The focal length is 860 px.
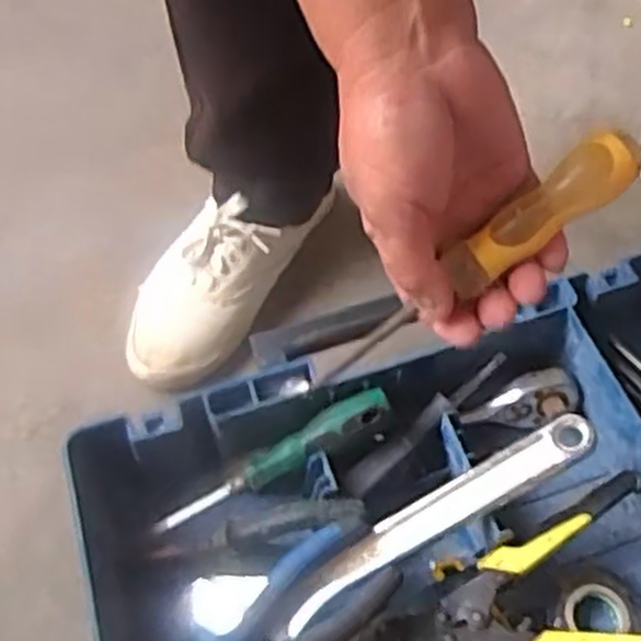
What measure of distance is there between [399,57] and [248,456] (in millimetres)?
329

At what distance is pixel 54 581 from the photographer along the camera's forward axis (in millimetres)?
609

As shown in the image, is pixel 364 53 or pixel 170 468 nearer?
pixel 364 53

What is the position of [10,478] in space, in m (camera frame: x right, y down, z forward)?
(-0.227, 0.116, 0.653)

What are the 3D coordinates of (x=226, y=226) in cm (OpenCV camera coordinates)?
(-7.3, -7.4, 67.6)

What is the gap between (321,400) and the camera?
58.3 cm

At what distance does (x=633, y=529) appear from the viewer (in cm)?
59.3

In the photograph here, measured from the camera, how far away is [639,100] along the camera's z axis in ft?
2.97

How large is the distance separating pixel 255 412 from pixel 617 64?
604 mm

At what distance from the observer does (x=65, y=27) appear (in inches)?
35.71

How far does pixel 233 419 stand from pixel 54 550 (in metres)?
0.17

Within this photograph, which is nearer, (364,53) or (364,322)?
(364,53)

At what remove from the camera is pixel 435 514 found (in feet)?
1.78

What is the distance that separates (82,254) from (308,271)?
20.0 centimetres

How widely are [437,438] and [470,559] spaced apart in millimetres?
84

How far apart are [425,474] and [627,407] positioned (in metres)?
0.15

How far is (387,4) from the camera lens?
12.73 inches

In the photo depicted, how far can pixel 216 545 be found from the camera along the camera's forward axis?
56.6cm

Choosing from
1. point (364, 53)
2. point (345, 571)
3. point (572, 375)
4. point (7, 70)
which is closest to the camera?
point (364, 53)

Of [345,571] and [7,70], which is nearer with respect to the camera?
[345,571]

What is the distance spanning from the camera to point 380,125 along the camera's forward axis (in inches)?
12.96

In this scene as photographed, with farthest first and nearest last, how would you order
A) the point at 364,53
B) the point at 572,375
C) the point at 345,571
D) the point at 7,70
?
the point at 7,70 > the point at 572,375 > the point at 345,571 > the point at 364,53

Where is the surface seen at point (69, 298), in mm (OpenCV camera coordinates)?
(-211, -19, 742)
